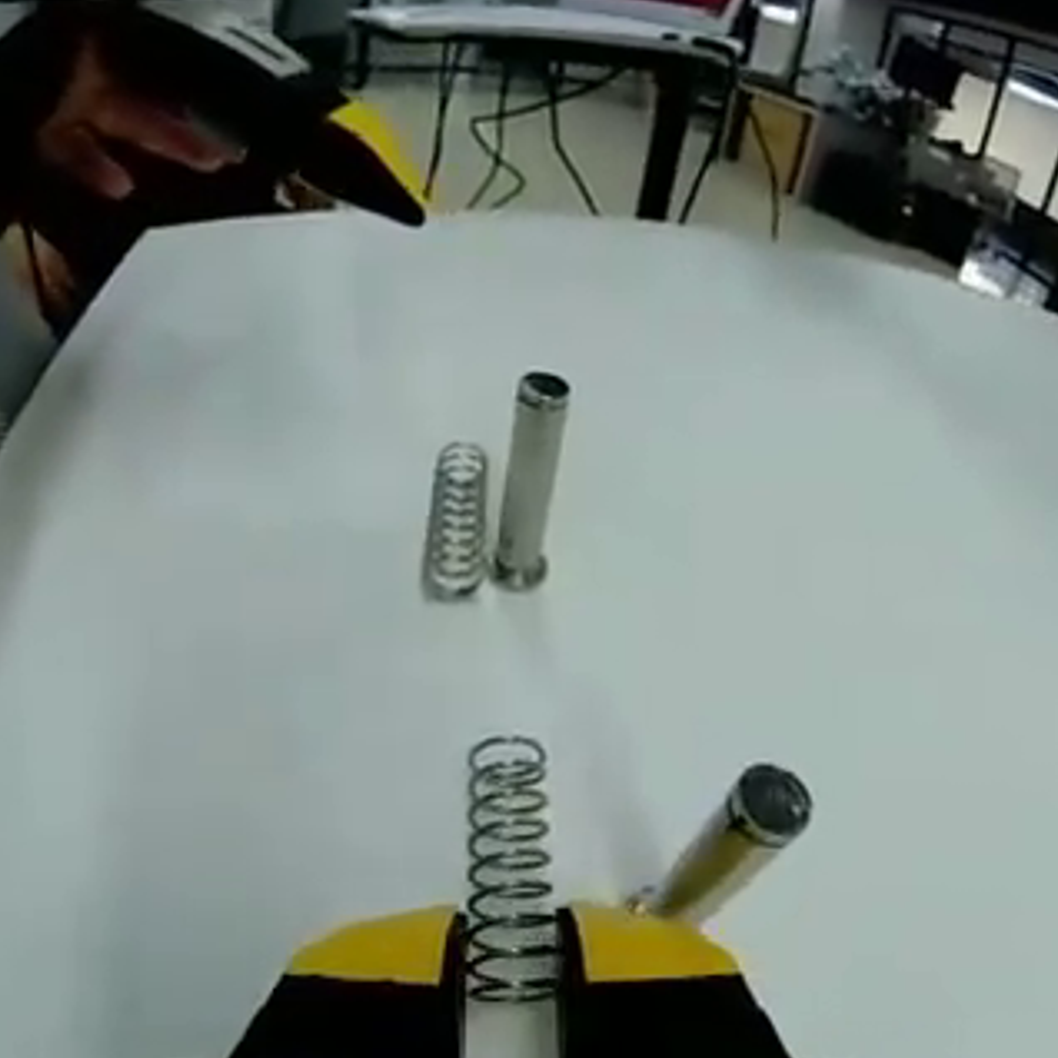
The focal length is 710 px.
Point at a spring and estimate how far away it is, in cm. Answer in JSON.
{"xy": [510, 830], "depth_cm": 13.9}
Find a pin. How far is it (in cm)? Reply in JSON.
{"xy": [730, 836], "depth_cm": 8.9}
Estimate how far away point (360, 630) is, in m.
0.172
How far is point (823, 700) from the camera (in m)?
0.168
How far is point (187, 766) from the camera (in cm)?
14.1
